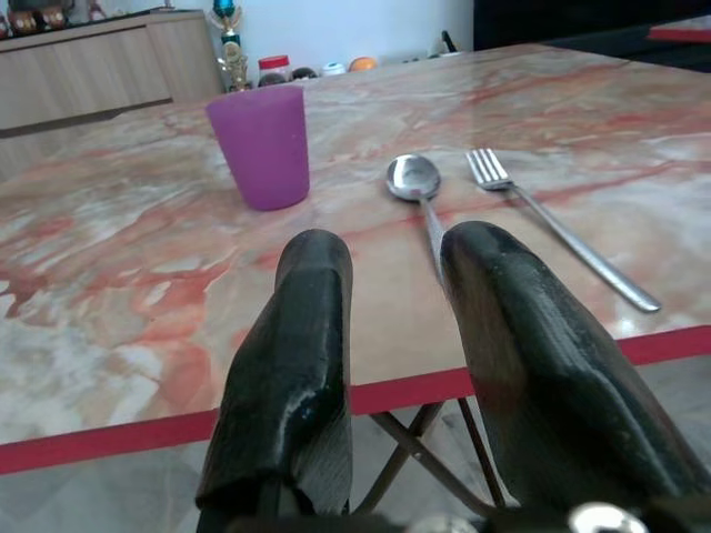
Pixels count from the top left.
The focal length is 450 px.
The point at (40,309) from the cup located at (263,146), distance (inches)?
The distance is about 6.9 inches.

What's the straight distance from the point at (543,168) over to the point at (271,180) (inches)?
Around 8.5 inches.

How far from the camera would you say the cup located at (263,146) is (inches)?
About 11.9 inches.

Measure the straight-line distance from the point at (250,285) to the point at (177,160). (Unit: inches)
It comes to 13.8 inches.

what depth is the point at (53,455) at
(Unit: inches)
7.6 inches, roughly.

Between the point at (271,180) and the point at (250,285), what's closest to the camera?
The point at (250,285) is the nearer one.

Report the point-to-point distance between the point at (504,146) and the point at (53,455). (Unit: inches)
Around 15.6 inches, point to point.

